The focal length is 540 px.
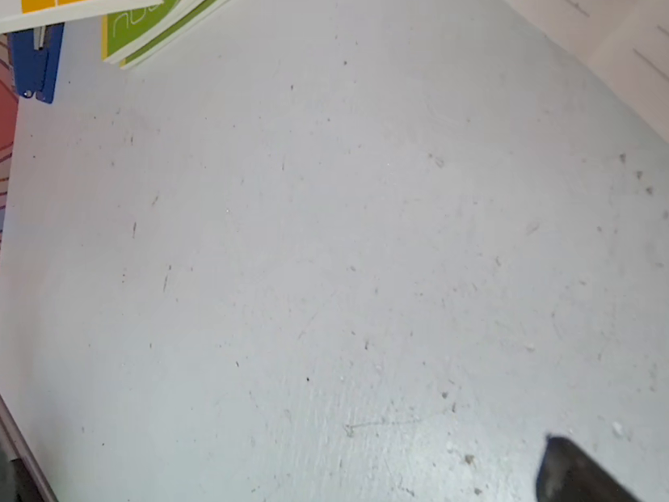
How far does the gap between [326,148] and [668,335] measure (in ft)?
0.48

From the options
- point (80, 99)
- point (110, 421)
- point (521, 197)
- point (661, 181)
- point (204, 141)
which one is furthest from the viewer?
point (80, 99)

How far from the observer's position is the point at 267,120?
0.935ft

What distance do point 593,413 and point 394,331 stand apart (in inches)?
2.95

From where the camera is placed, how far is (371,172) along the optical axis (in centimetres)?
23.9

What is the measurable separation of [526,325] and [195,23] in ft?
0.86

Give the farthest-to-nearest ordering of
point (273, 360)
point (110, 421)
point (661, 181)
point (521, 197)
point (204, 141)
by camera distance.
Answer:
point (110, 421)
point (204, 141)
point (273, 360)
point (521, 197)
point (661, 181)

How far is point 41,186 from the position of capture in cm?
52.0

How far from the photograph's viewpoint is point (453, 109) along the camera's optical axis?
21.1 centimetres

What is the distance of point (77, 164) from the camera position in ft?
1.51

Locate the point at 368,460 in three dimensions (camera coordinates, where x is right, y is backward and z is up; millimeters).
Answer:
(12, -243, -78)

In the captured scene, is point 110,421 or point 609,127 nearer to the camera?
point 609,127

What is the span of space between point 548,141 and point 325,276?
0.11 m

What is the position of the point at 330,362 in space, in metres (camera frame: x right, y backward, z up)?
(-0.003, -0.256, -0.045)

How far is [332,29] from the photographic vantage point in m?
0.25

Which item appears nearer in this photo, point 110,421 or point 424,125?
point 424,125

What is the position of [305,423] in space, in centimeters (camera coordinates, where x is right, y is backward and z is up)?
(-1.6, -26.8, -7.3)

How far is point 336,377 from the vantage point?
254mm

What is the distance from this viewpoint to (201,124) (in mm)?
327

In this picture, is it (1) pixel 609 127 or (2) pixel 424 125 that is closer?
(1) pixel 609 127

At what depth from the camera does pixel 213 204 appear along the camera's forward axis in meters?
0.32

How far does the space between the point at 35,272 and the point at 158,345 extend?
0.818 feet

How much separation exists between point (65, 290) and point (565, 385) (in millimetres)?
420
